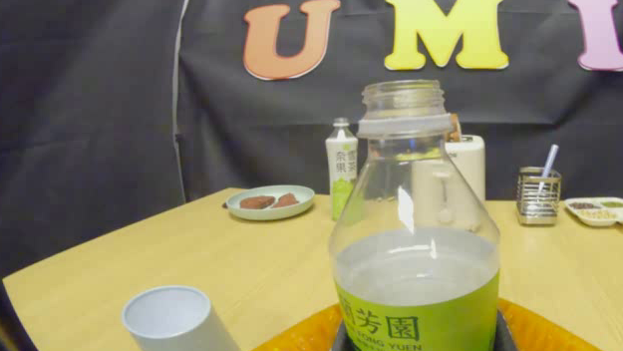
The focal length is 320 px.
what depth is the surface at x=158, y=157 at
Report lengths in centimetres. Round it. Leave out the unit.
100
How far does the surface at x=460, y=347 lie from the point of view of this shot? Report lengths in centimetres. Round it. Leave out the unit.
9
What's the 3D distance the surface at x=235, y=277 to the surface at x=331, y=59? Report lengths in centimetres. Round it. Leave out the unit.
67
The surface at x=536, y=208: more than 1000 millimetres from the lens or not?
no
